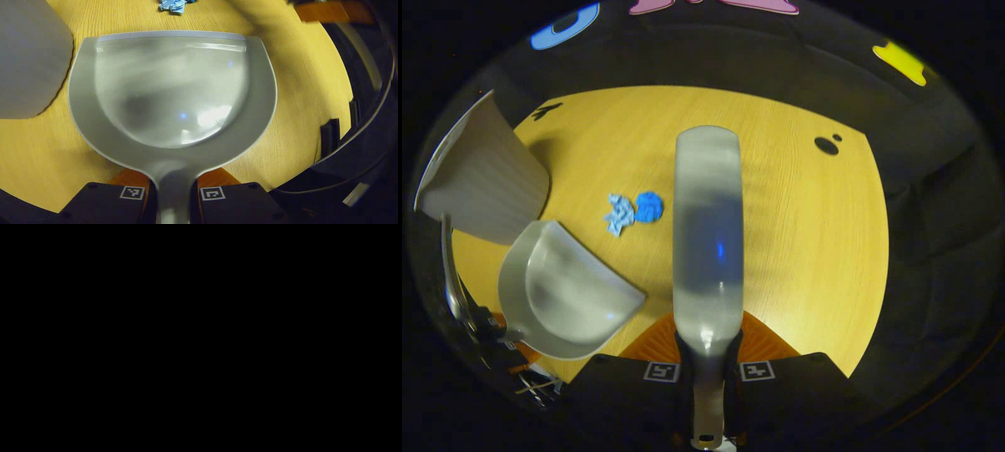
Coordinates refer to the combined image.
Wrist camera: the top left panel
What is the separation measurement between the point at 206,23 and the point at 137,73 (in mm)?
146

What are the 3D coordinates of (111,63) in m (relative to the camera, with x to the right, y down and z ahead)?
(-0.102, -0.064, 0.150)

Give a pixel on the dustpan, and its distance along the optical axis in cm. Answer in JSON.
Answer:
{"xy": [173, 88], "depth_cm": 16.5}

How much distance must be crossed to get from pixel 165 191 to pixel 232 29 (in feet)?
0.850

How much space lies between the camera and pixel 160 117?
0.524 feet

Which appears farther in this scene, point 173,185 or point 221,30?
point 221,30

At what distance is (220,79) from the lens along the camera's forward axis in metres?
0.173

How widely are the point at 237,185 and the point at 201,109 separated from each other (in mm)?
103

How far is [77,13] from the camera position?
0.156m

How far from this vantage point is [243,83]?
17.5cm

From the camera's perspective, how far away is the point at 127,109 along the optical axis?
0.153 meters

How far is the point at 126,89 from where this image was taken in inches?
6.10

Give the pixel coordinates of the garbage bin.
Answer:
(10, 54)

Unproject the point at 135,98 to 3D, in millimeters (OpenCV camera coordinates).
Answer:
(-70, -16, 156)

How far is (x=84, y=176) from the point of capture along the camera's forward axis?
15.6 centimetres

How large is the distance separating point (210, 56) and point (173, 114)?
0.289 ft

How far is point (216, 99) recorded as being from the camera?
0.171 m

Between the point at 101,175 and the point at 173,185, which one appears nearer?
the point at 173,185

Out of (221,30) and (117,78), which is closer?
(117,78)
